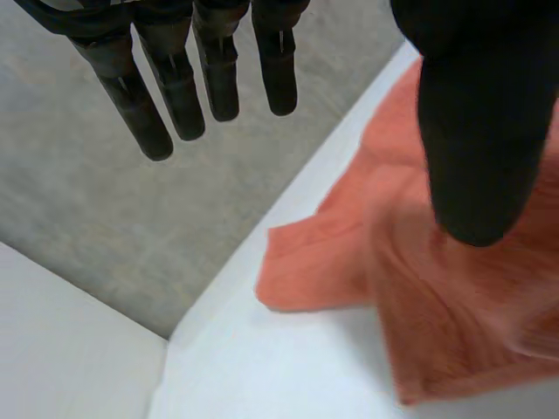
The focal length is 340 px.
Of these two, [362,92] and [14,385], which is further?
[362,92]

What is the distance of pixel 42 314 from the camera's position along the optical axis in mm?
517

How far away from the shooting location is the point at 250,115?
25.23 inches

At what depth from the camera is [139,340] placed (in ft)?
2.025

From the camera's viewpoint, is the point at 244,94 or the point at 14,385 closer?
the point at 14,385

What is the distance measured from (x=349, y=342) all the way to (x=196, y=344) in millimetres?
333

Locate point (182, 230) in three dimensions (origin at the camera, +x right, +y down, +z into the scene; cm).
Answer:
(-18.6, 3.5, 65.6)

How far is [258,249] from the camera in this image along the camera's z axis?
0.572 metres

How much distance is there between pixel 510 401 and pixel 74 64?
692 millimetres

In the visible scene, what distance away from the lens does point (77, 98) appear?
1.888ft

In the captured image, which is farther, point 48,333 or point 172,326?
point 172,326

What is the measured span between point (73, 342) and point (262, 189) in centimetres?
40.0

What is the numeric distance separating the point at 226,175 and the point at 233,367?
378mm

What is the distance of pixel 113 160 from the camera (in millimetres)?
606

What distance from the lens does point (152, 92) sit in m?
0.594

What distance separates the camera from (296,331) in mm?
308

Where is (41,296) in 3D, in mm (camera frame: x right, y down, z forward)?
(-383, 135, 544)

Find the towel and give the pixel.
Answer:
(438,288)
